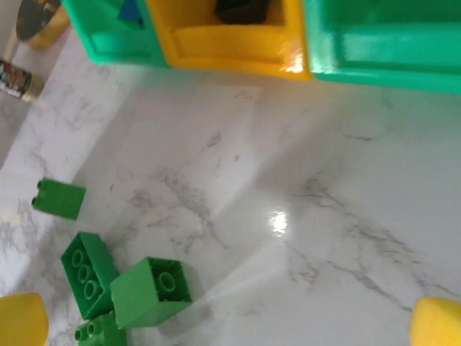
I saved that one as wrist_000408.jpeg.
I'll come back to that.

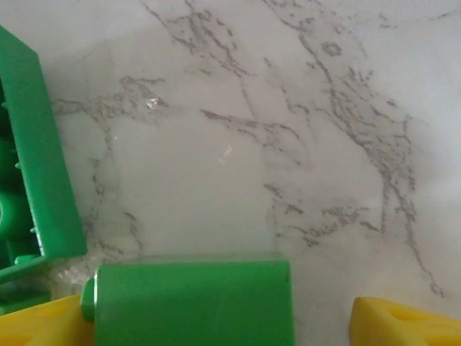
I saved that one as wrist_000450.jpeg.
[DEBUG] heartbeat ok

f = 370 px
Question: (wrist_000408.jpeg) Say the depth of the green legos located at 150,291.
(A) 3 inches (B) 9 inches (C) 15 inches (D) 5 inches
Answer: B

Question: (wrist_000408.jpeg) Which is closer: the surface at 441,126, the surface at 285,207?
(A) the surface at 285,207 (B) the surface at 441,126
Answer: B

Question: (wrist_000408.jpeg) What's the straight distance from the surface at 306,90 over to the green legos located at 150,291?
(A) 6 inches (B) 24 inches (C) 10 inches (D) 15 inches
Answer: A

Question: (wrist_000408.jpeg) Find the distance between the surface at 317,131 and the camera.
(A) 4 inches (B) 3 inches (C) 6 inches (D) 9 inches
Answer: D

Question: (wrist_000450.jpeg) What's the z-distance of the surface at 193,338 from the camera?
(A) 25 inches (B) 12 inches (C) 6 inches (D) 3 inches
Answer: D

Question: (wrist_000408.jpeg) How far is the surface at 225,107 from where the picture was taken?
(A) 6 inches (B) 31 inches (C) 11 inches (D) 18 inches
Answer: C

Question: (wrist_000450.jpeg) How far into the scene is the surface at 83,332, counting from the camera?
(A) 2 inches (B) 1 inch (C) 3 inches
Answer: C

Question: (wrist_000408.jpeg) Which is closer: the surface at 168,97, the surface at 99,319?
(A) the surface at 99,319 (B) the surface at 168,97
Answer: A

